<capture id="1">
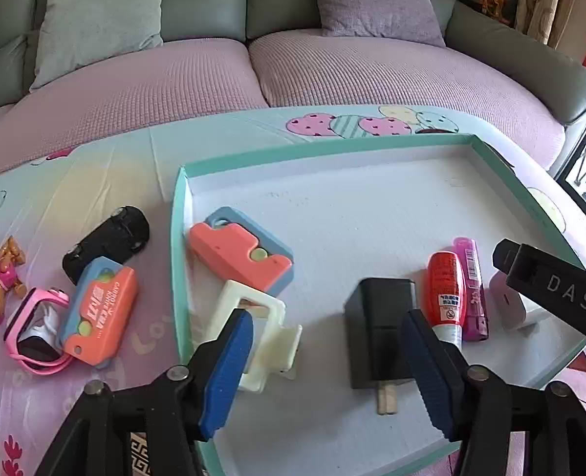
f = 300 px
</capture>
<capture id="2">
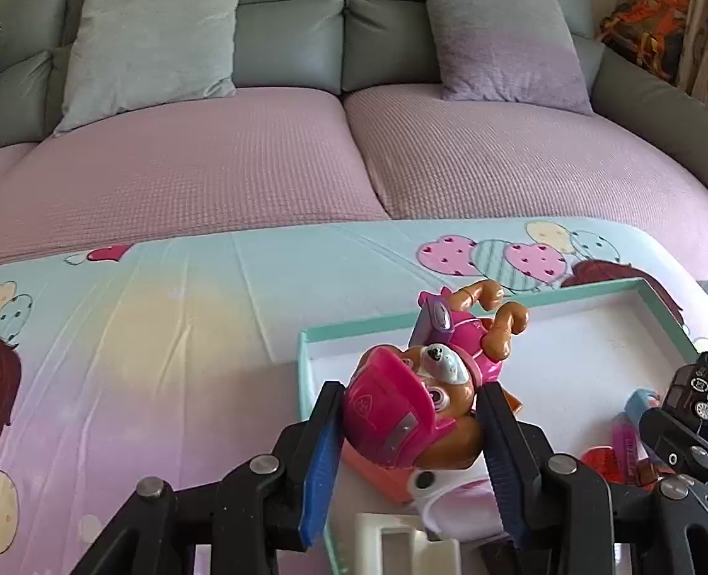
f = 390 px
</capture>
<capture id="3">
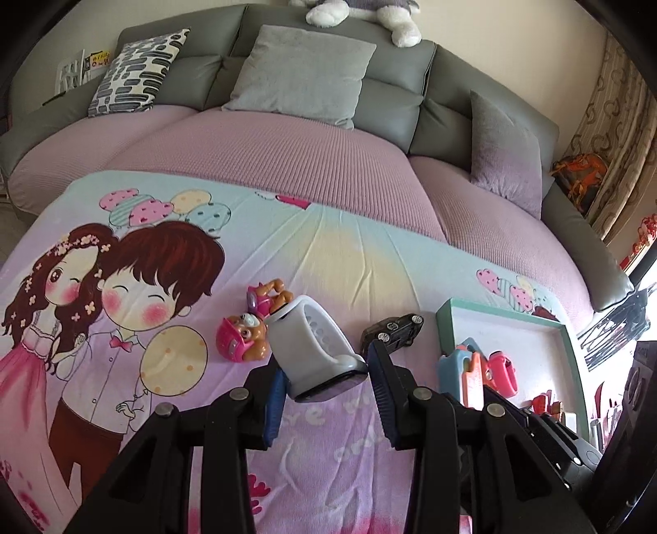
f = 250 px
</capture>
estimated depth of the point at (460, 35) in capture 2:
65.7 centimeters.
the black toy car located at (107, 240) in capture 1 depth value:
18.5 centimeters.
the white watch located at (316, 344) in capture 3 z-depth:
9.7 centimeters.
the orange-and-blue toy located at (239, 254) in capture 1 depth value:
17.7 centimeters.
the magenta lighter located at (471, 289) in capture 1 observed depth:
17.2 centimeters.
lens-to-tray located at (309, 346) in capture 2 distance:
24.0 centimeters.
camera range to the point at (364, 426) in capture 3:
18.4 centimeters.
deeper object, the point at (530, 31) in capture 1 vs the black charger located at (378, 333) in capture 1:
The point at (530, 31) in capture 1.
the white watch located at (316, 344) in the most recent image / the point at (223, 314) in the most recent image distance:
14.6 centimeters.
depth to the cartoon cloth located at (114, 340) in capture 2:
25.5 centimeters.
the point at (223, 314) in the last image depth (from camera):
21.2 centimeters.
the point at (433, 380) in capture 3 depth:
22.4 centimeters.
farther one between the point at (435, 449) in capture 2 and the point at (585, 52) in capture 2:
The point at (585, 52) in capture 2.
